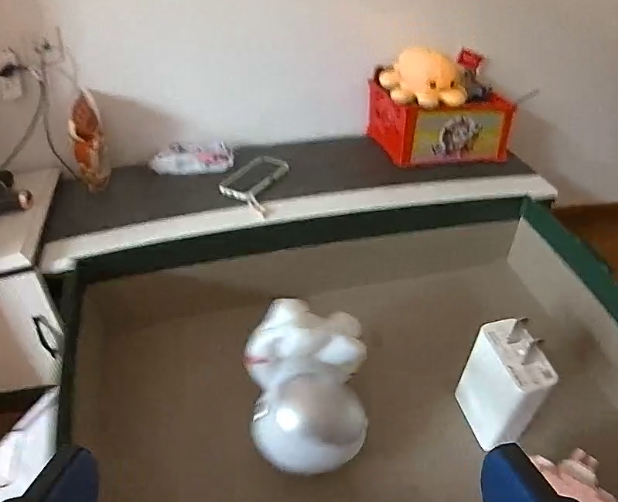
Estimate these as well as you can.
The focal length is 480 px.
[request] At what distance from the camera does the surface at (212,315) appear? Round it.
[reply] 27 cm.
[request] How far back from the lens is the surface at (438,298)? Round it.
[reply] 29 cm.
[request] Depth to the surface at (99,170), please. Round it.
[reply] 100 cm.
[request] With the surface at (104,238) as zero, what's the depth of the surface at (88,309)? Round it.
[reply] -65 cm.
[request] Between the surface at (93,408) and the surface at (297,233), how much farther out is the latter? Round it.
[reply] 7 cm.
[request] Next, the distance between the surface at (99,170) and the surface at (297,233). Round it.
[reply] 90 cm.
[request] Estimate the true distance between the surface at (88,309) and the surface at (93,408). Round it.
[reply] 6 cm.
